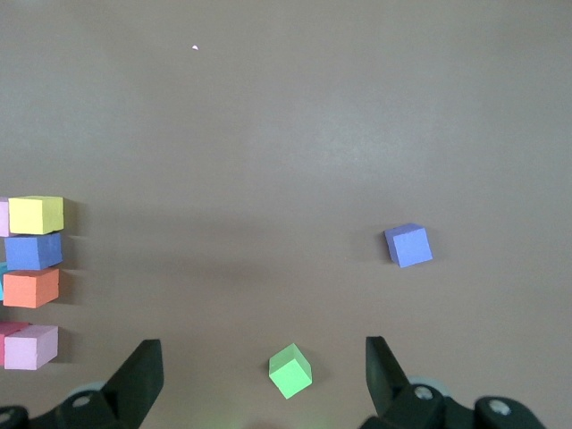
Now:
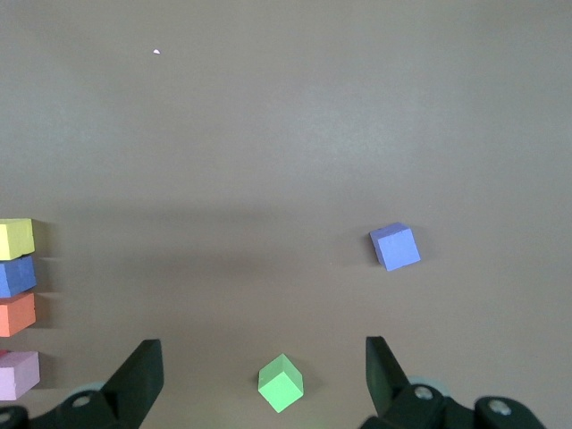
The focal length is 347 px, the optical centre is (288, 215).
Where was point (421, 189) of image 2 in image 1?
[435, 193]
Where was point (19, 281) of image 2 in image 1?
[47, 255]
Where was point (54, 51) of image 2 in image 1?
[98, 41]
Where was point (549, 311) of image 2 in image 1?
[551, 317]
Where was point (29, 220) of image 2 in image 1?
[60, 198]
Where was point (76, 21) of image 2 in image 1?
[122, 15]
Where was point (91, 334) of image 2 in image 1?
[110, 313]
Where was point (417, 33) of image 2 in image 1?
[441, 46]
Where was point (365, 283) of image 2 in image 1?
[377, 279]
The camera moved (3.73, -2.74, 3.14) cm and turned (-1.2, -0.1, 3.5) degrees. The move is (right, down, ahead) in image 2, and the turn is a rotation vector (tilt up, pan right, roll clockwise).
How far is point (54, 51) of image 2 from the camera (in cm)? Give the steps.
Same point in image 1: (98, 41)
Lens distortion: small
With the camera's turn undone = (98, 41) rotated by (1.2, 0.1, -3.5) degrees = (86, 44)
Parallax in x = 86 − 54 = 32 px
Pixels from centre = 86 − 288 = -202 px
Depth = (focal length × move right − pixels from centre × move ahead) / parallax = (347 × 3.73 − (-202) × 3.14) / 32 = (1294.31 − (-634.28)) / 32 = 1928.59 / 32 = 60.3 cm
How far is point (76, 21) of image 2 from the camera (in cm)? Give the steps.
Same point in image 1: (122, 15)
Lens distortion: small
With the camera's turn undone = (122, 15) rotated by (1.2, 0.1, -3.5) degrees = (108, 16)
Parallax in x = 108 − 76 = 32 px
Pixels from centre = 108 − 288 = -180 px
Depth = (focal length × move right − pixels from centre × move ahead) / parallax = (347 × 3.73 − (-180) × 3.14) / 32 = (1294.31 − (-565.2)) / 32 = 1859.51 / 32 = 58.1 cm
